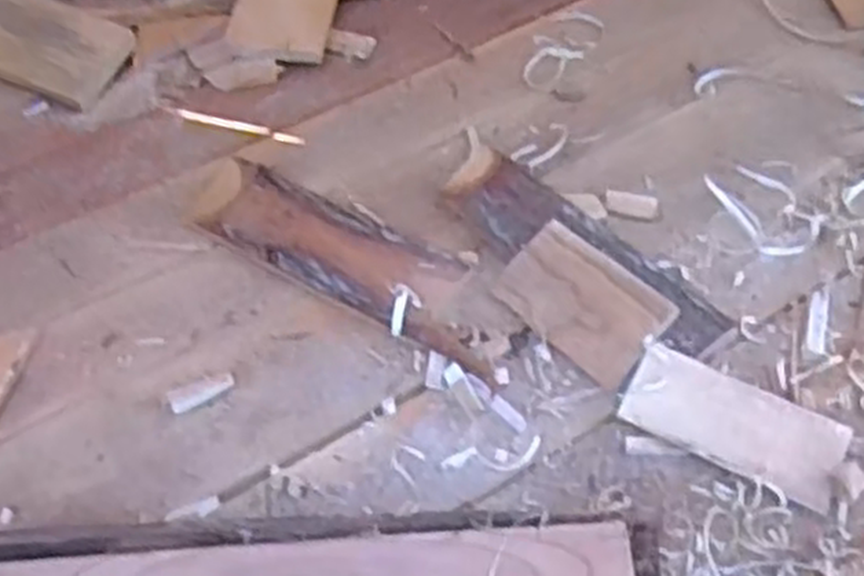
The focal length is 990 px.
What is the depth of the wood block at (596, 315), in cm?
71.2
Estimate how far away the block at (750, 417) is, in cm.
64.4
